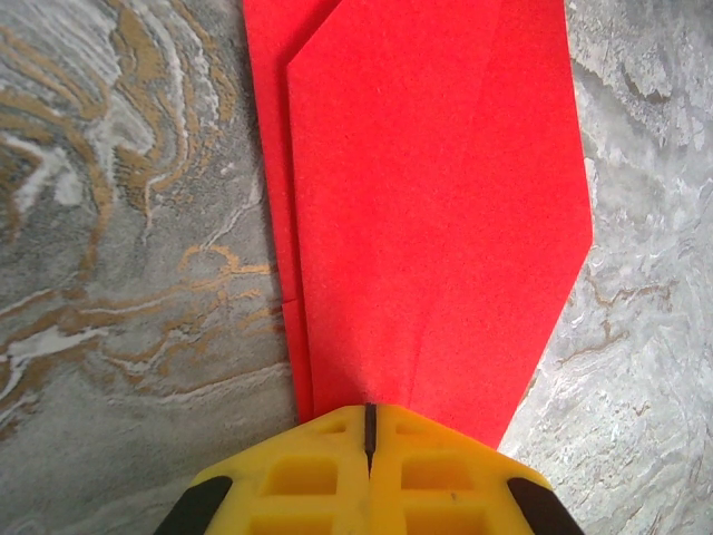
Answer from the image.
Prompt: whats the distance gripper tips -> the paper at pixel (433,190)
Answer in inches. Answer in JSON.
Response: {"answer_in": 2.1}

